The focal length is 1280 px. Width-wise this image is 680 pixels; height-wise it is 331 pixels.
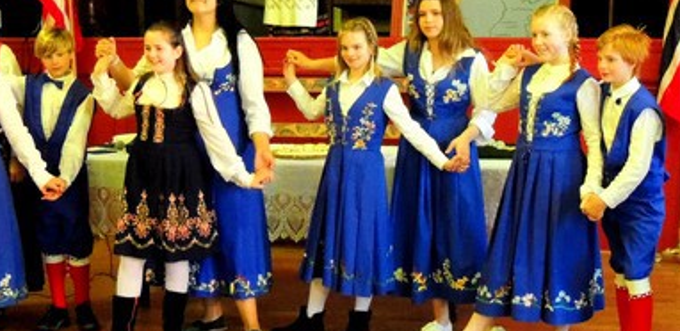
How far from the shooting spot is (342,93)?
4816 millimetres

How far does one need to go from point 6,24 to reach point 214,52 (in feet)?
12.6

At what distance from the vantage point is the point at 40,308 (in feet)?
18.6

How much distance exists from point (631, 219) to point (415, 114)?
97cm

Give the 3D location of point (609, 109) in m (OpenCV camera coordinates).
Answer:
(0.91, -0.19, 4.32)

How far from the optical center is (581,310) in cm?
449

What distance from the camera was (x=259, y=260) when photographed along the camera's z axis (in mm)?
4882

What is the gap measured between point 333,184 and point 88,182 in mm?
1080

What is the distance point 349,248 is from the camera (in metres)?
4.81

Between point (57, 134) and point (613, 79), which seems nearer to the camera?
point (613, 79)

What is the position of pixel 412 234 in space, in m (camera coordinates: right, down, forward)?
(0.28, 0.26, 4.89)

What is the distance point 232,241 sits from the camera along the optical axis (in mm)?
4829

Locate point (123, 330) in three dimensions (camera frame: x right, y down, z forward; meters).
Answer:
(-0.79, 0.60, 4.72)

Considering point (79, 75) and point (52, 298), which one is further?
point (79, 75)

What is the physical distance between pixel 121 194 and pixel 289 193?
0.71m

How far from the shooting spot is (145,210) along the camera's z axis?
4656mm

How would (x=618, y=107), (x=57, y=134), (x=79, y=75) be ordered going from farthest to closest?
(x=79, y=75)
(x=57, y=134)
(x=618, y=107)

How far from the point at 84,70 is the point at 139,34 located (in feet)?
3.58

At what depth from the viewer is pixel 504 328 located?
5178 millimetres

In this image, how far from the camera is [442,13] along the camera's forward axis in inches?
187

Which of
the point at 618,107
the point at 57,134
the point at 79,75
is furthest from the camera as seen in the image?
the point at 79,75

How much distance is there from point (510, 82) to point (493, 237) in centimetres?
56
